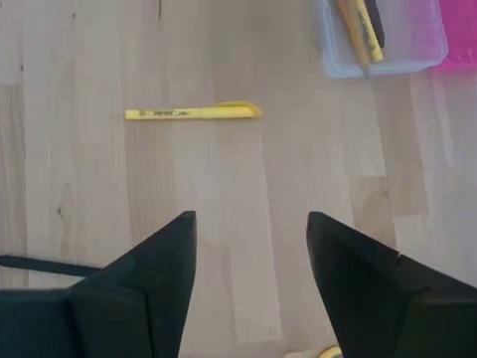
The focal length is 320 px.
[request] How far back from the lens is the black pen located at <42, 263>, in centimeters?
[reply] Approx. 28.9 cm
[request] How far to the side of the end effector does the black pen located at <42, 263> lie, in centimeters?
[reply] Left by 17.1 cm
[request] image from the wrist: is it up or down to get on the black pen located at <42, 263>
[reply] Down
